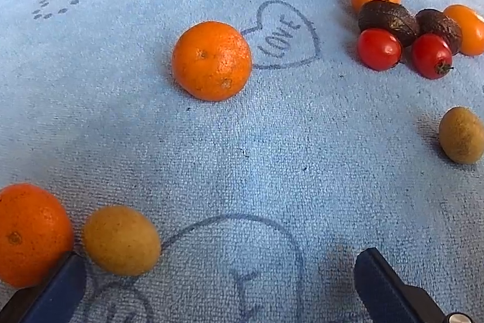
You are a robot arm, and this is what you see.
The small yellow-tan fruit at x=121, y=241 is roughly 2.8 cm across.
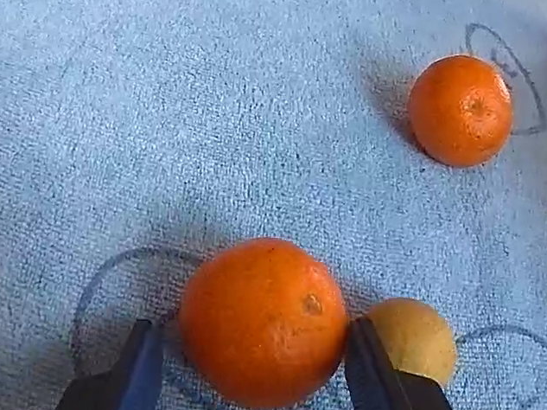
The big orange at x=260, y=318 is roughly 3.5 cm across.
